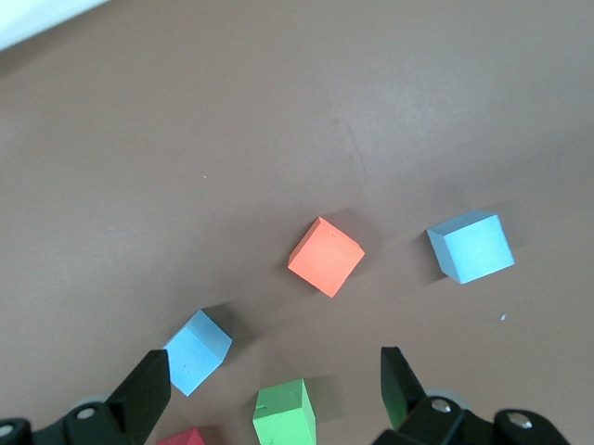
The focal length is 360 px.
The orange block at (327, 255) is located twenty-three centimetres from the end effector's fingertips.
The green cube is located twenty-nine centimetres from the end effector's fingertips.
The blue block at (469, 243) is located twenty-nine centimetres from the end effector's fingertips.
